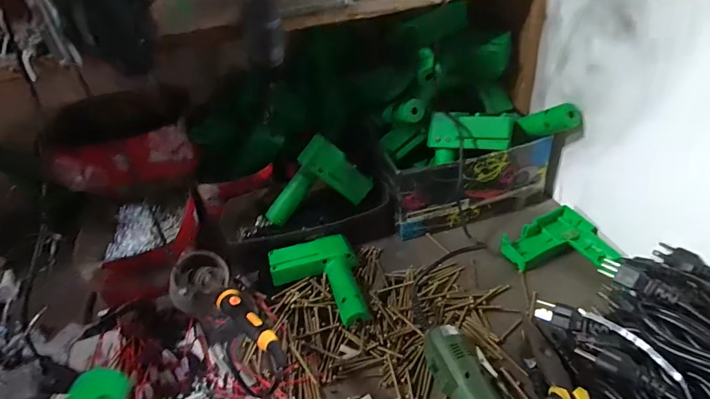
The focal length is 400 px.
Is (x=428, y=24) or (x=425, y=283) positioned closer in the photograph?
(x=425, y=283)

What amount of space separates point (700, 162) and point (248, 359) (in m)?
0.51

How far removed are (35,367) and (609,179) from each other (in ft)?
2.22

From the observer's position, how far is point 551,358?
1.301 feet

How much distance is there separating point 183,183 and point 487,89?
50.3cm

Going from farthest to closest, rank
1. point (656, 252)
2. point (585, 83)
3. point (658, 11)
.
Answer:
point (585, 83) → point (656, 252) → point (658, 11)

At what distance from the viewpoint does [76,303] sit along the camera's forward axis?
0.53 m

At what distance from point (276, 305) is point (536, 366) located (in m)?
0.30

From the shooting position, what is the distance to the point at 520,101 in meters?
0.62

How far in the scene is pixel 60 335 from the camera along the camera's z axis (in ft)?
1.55

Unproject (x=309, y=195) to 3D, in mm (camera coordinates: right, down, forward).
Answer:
(-71, -7, 619)

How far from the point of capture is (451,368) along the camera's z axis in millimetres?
378

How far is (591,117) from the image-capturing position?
50.3 centimetres

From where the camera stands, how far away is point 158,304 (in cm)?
51.3

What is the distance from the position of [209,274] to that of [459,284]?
312mm

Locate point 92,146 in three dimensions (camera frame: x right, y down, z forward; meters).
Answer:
(-0.384, -0.077, 0.579)

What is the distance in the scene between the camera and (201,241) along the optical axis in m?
0.64

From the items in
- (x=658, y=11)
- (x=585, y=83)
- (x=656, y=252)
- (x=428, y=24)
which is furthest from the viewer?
(x=428, y=24)

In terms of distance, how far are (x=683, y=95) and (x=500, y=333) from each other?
0.997 feet

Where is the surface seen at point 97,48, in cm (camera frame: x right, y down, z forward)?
(-28.4, -16.7, 43.6)

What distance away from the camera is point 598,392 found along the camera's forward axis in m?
0.36

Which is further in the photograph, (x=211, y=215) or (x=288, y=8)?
(x=211, y=215)

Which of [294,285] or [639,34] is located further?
[294,285]
